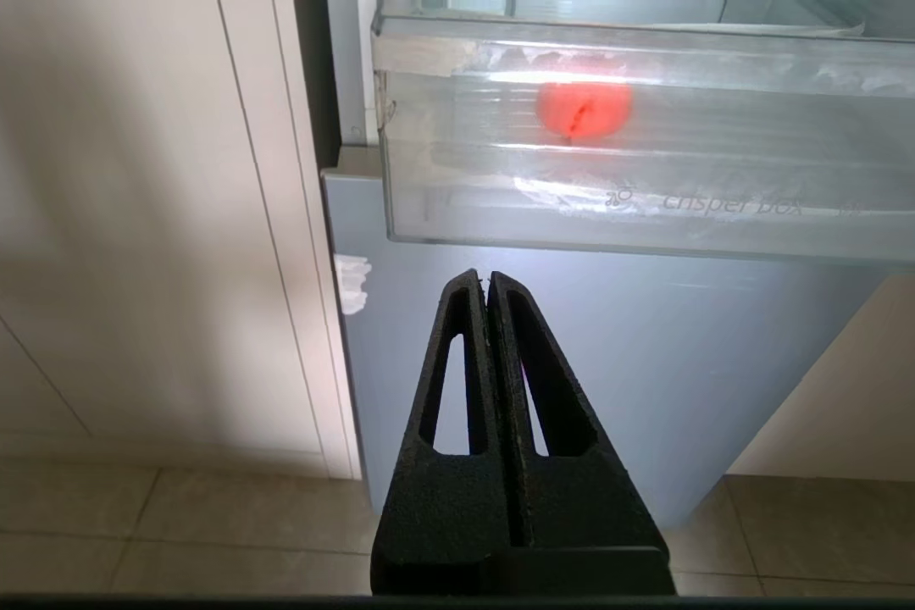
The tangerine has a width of 3.4 cm.
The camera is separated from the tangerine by 31.7 cm.
